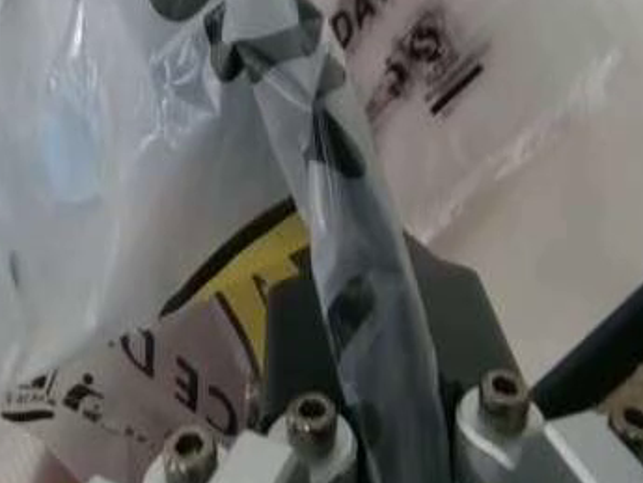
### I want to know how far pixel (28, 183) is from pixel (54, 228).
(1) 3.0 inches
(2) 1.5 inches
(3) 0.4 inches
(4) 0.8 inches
(3) 0.4 inches

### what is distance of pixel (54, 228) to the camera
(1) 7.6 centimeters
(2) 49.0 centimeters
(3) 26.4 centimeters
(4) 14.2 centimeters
(4) 14.2 centimeters

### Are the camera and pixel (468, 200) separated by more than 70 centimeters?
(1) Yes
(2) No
(2) No

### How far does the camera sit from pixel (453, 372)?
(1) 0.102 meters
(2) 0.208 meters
(1) 0.102 meters

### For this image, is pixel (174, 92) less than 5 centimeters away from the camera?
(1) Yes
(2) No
(2) No

